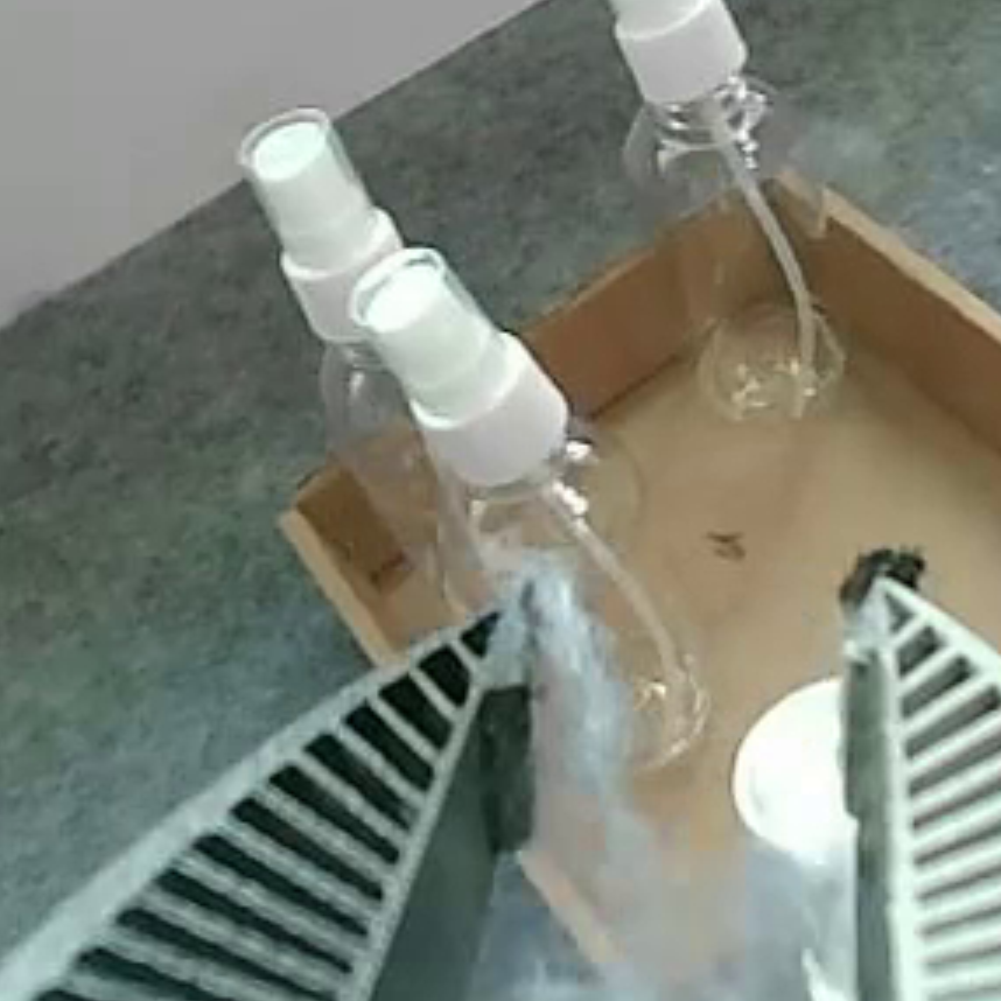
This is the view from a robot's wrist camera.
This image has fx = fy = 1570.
Tell me if the cylindrical cap @ (488, 404) is wider than 40 mm.
=> No
Quick one: depth of the cylindrical cap @ (488, 404)? Measure in millimeters. Just the number.
=> 267
Work out how long the cylindrical cap @ (488, 404) is. Measure in millimeters. Just the number.
=> 45
Tell me how far into the scene the white cap @ (684, 43) sits, measured from the camera. Measure in millimeters. Just the number.
=> 313
